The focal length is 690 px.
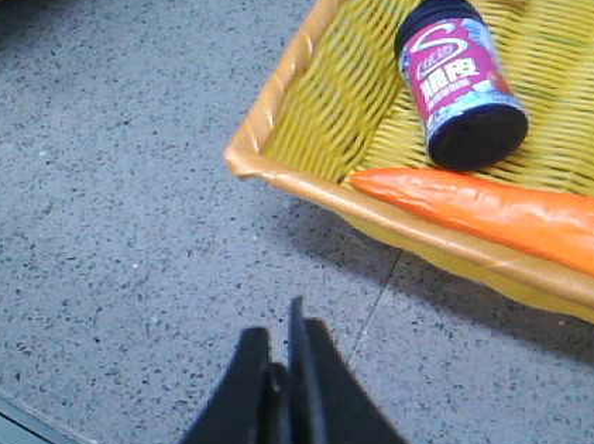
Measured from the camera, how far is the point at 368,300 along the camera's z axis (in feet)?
1.047

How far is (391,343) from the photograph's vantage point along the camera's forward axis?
30.8 cm

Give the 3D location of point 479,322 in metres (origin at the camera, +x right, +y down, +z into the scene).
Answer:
(0.080, 0.044, 0.315)

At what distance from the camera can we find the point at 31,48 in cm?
40.8

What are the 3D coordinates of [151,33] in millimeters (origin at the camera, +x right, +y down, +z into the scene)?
(-89, -116, 418)

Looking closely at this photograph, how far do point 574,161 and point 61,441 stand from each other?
0.893 feet

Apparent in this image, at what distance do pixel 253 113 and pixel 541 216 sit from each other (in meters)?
0.128

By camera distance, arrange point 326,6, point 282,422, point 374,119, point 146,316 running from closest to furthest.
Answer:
point 282,422, point 146,316, point 326,6, point 374,119

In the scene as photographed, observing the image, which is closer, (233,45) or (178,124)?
(178,124)

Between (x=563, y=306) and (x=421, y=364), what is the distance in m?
0.063

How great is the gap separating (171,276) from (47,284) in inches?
2.26

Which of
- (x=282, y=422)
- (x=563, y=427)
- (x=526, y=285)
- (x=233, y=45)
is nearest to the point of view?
(x=282, y=422)

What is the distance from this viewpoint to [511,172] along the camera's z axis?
1.148ft

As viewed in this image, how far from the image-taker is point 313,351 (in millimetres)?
101

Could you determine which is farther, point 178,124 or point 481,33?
point 178,124

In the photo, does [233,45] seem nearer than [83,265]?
No

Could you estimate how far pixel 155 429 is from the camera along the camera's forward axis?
0.286 metres

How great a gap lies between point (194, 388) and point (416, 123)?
0.178m

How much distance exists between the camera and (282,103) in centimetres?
30.1

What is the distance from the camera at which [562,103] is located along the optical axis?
378mm

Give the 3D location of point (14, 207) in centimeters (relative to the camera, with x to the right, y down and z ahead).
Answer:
(-14.1, -0.7, 34.5)

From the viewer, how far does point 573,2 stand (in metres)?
0.425

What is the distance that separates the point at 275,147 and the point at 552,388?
0.501ft
